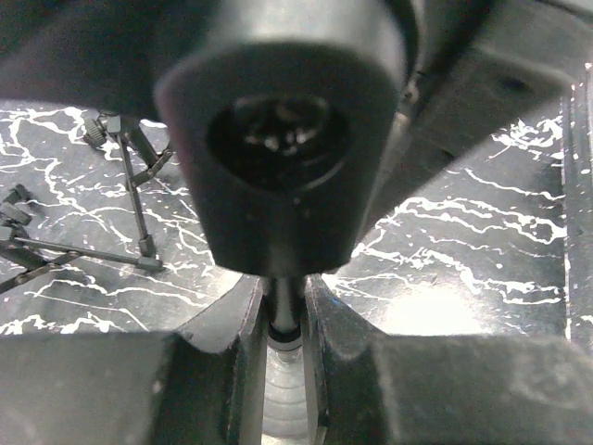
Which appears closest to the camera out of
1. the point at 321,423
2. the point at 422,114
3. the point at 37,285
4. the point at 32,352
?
the point at 32,352

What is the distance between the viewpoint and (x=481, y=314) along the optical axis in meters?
0.289

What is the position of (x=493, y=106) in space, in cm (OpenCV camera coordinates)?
(4.7, -2.7, 8.3)

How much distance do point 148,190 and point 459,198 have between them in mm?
298

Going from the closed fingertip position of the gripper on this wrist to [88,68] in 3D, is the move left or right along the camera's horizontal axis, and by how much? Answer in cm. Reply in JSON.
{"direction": "left", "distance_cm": 2.4}

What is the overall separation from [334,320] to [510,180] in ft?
1.083

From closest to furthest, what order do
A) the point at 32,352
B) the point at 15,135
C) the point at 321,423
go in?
the point at 32,352 → the point at 321,423 → the point at 15,135

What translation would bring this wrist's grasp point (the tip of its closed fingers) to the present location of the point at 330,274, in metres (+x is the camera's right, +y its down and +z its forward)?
(0.036, 0.024, 0.159)

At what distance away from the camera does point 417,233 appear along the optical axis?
0.322 metres

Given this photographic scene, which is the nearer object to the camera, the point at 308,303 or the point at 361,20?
the point at 361,20

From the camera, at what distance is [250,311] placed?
9.1cm

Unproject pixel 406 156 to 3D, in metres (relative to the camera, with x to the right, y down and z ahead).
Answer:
(0.035, -0.021, 0.110)

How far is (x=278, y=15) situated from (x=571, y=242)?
0.369 meters

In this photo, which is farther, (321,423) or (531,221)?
(531,221)

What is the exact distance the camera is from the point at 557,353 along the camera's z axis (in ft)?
0.108

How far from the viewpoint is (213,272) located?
12.50 inches

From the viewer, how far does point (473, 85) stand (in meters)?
0.079

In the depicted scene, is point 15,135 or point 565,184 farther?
point 15,135

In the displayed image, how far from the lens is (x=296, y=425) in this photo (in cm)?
25.8

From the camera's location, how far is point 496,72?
73 millimetres

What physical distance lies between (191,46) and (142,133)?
0.299 metres

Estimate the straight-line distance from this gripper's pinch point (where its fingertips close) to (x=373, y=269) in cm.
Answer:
17.8

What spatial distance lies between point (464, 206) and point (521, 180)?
0.211 feet

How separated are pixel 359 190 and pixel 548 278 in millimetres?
317

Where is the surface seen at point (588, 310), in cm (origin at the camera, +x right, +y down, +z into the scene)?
(24.1, 6.8, 28.8)

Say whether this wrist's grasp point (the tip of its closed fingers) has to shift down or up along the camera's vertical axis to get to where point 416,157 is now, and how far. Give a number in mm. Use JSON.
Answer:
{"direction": "up", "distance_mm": 39}

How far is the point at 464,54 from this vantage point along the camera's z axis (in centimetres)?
7.3
